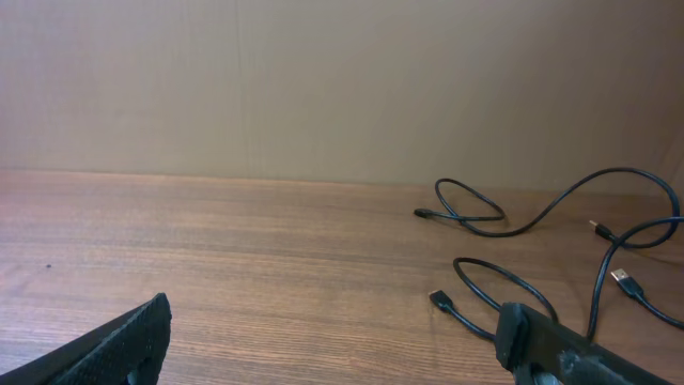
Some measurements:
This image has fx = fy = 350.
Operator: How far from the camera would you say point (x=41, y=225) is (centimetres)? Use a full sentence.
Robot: The distance from the camera to point (x=41, y=225) is 49.5 cm.
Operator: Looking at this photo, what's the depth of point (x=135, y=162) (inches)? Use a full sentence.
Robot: Looking through the camera, point (x=135, y=162) is about 26.2 in away.
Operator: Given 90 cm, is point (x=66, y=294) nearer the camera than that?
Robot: Yes
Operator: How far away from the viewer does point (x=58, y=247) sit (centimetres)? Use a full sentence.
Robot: Along the camera's viewing axis, point (x=58, y=247) is 44.6 cm out.
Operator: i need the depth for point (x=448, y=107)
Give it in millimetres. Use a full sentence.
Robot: The range from the camera to point (x=448, y=107) is 573 mm.
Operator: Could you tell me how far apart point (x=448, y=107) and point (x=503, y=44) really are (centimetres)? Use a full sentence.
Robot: Point (x=448, y=107) and point (x=503, y=44) sit about 12.1 cm from each other.
